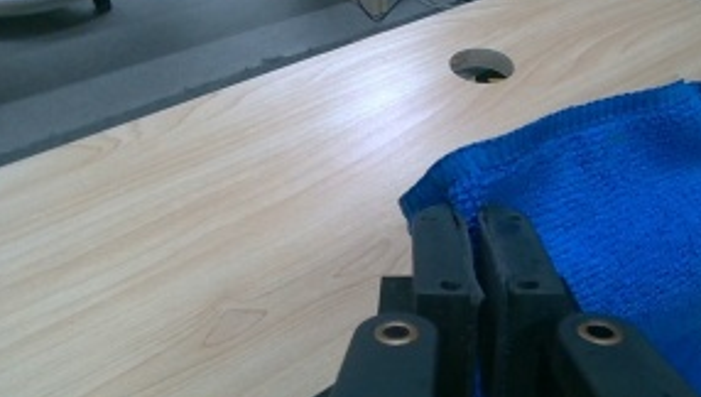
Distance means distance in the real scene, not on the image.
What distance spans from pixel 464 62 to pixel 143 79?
1236mm

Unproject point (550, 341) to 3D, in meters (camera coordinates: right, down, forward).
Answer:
(0.028, 0.020, 0.071)

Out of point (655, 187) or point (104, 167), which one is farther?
point (104, 167)

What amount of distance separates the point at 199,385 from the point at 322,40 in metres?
1.442

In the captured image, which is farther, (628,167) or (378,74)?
(378,74)

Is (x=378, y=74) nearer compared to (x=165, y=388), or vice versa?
(x=165, y=388)

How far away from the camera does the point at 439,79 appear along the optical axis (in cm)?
39.2

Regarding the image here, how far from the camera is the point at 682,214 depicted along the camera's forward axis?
113 millimetres

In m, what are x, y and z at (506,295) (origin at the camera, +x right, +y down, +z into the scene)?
(0.022, 0.014, 0.073)

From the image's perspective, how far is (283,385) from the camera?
23.2cm

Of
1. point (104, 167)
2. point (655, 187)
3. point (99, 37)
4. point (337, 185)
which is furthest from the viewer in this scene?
point (99, 37)

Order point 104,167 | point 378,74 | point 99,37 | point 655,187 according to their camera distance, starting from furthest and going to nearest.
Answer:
point 99,37 > point 378,74 > point 104,167 > point 655,187

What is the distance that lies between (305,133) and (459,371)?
0.956 feet

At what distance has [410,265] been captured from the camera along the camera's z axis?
0.273 metres

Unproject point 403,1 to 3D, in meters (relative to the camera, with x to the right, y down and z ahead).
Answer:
(0.174, -0.635, 1.725)

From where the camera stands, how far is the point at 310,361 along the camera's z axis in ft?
0.787

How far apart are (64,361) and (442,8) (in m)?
1.635

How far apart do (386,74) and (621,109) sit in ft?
0.955

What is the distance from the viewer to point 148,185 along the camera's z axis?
32.8 centimetres

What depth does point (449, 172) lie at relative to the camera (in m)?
0.101

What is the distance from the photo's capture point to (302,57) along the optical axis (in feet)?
4.968

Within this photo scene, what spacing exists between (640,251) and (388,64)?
0.325 meters

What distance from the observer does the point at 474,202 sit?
10.0 cm
